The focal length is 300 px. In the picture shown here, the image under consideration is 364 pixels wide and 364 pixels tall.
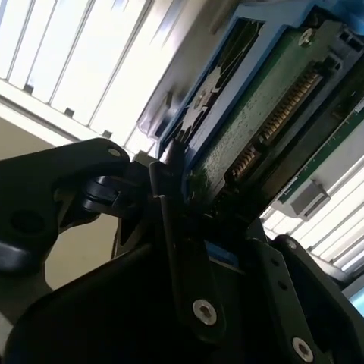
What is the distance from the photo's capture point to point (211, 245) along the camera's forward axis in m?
0.10

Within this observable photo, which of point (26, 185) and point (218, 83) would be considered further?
point (218, 83)

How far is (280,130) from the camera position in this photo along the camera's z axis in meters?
0.10

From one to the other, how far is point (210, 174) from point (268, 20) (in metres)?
0.07

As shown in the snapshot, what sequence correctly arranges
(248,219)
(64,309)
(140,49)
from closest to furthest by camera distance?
(64,309), (248,219), (140,49)

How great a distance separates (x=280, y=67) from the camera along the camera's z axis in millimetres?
100

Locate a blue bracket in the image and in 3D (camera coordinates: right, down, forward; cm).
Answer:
[283,17], at (3.6, -5.9, 10.6)

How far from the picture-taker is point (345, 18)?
8.8cm

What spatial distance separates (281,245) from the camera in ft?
0.38

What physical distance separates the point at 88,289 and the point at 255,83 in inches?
3.52

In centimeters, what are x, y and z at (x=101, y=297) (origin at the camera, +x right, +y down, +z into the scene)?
(-1.8, 2.6, 6.8)

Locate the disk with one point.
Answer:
[260, 114]

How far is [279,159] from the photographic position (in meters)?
0.10

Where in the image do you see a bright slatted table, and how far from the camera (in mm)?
(56, 53), 261 mm

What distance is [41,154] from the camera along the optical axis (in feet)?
0.30

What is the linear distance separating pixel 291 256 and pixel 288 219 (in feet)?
0.82

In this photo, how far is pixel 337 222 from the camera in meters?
0.35

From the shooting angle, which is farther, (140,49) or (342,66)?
(140,49)

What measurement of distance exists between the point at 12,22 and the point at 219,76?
20.5 centimetres

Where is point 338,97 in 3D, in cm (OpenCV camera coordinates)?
(4.6, -2.5, 8.8)
